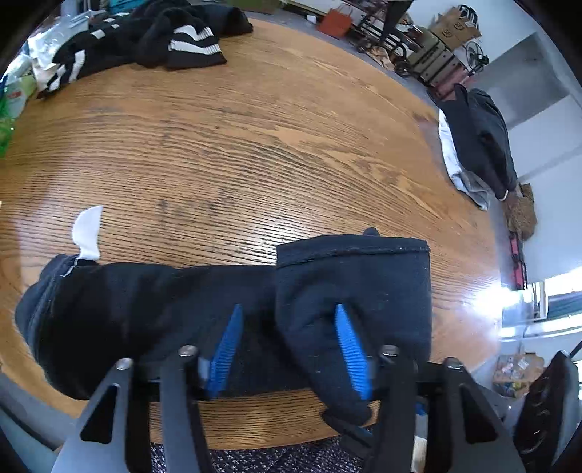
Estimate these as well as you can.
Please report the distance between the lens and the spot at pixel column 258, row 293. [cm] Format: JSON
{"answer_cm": 17}
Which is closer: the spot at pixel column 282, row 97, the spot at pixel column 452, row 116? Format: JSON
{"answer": "spot at pixel column 282, row 97"}
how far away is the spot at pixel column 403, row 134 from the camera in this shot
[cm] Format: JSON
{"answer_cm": 33}
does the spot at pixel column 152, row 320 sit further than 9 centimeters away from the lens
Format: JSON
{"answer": true}
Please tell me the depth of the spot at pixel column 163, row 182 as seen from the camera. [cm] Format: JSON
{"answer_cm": 17}
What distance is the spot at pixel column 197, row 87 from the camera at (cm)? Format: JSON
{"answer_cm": 21}
